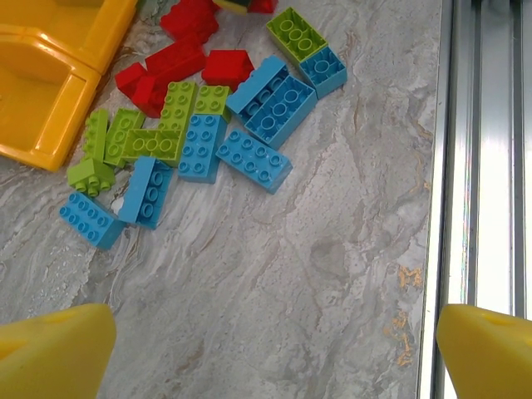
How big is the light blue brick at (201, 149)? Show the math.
Actual span ≈ 6.6 cm
Endpoints: (195, 181), (209, 114)
Span in pixels = √((209 − 195)² + (181 − 114)²) = 68 px
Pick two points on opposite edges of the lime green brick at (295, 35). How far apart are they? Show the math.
Actual span ≈ 3.6 cm
Endpoints: (281, 50), (308, 23)
Span in pixels = √((308 − 281)² + (50 − 23)²) = 38 px
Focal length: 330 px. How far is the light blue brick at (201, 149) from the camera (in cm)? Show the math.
Depth = focal length × actual span / span in pixels = 330 × 6.6 / 68 = 32.0 cm
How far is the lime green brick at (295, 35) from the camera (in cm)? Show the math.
Depth = focal length × actual span / span in pixels = 330 × 3.6 / 38 = 31.3 cm
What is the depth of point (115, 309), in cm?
30.3
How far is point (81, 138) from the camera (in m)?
0.38
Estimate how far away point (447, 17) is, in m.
0.30
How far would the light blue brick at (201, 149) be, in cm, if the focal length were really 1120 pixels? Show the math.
Depth = focal length × actual span / span in pixels = 1120 × 6.6 / 68 = 108.7 cm
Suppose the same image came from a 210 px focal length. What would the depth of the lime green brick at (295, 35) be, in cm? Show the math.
Depth = focal length × actual span / span in pixels = 210 × 3.6 / 38 = 19.9 cm
